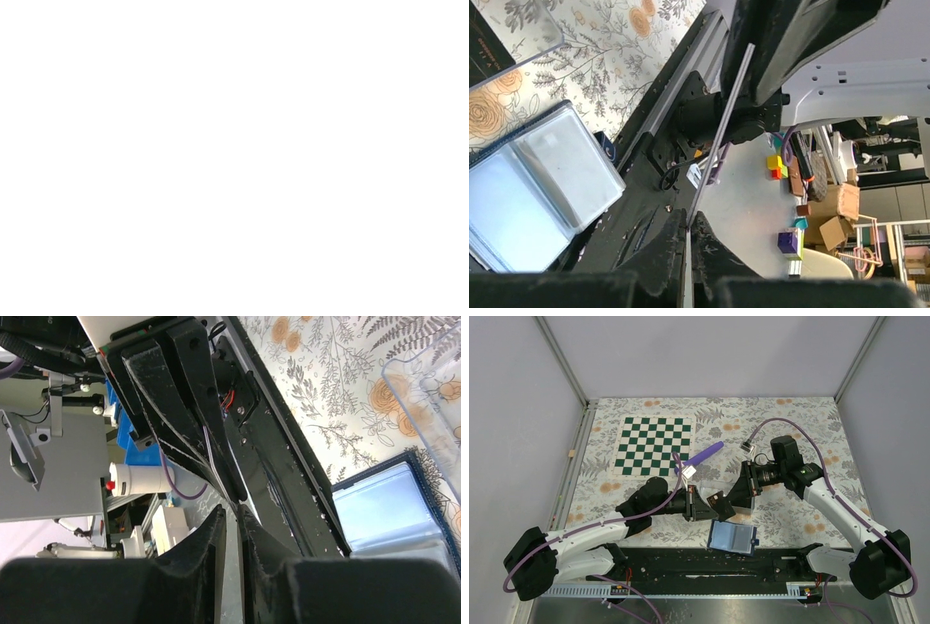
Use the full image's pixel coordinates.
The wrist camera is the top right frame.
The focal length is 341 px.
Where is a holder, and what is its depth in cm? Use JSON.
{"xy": [521, 195], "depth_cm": 26.4}
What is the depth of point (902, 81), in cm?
36.3
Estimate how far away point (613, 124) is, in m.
0.375
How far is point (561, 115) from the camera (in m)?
0.290
